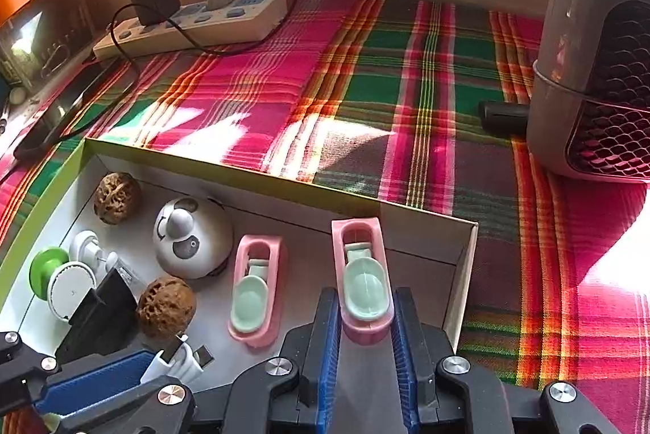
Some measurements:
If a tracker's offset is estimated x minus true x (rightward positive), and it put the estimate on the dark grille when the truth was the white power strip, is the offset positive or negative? positive
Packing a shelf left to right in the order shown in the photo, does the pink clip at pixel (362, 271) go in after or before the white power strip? after
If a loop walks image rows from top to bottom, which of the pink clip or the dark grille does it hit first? the dark grille
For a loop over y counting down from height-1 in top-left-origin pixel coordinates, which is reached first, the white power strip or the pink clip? the pink clip
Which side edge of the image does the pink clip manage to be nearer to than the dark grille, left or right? left
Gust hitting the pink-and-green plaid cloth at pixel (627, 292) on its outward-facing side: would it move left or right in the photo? left
